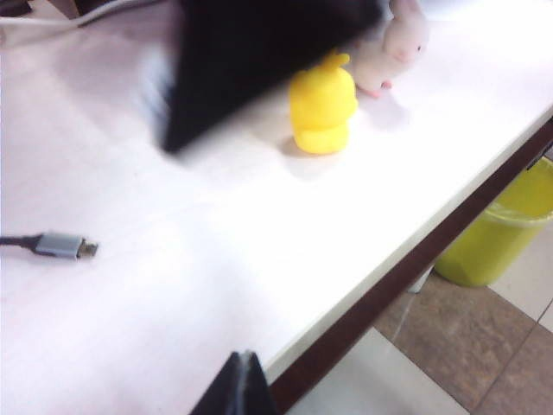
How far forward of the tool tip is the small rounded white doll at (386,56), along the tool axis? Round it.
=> 22 centimetres
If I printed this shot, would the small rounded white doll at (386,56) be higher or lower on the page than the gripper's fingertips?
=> Higher
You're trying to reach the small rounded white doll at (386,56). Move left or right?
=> Right
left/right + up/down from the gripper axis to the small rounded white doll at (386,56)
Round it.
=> 8 centimetres to the right and 4 centimetres up
